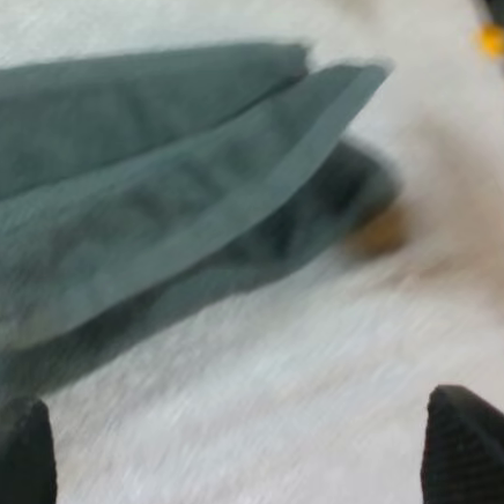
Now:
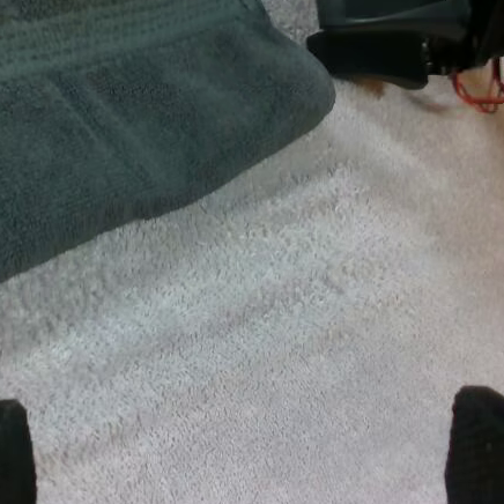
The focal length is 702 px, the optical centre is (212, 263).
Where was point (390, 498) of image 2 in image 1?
out of view
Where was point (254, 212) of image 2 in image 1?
[333, 285]
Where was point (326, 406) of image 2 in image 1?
[405, 471]
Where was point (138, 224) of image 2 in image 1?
[235, 298]
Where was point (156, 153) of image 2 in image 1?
[251, 232]
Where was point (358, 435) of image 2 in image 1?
hidden
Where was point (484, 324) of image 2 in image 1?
out of view
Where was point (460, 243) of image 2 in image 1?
out of view
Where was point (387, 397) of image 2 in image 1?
hidden
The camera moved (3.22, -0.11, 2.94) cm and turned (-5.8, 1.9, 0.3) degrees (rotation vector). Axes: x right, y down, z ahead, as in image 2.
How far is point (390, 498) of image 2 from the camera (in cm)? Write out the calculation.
Match in image 1: out of view, so can't triangulate
Depth by eye ≈ 36.9 cm
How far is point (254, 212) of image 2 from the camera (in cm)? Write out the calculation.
Match in image 1: (333, 285)
Lens distortion: small
With the camera's turn undone = (333, 285) rotated by (5.8, -1.9, -0.3) degrees = (309, 213)
Disparity in x = 309 - 254 = 55 px
Pixels from centre = 309 - 212 = 97 px
Depth = (focal length · move right - pixels from centre · move ahead) / disparity = (702 · 3.22 - 97 · 2.94) / 55 = (2260.44 - 285.18) / 55 = 1975.26 / 55 = 35.9 cm
